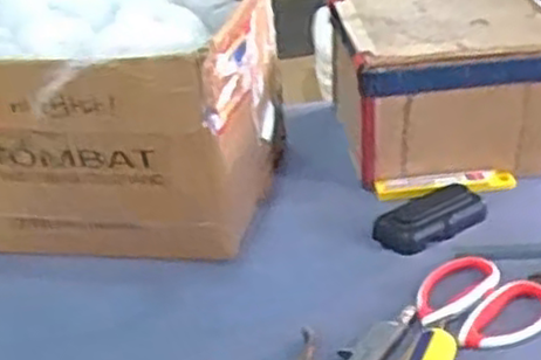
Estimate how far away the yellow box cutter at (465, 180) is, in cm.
81.9
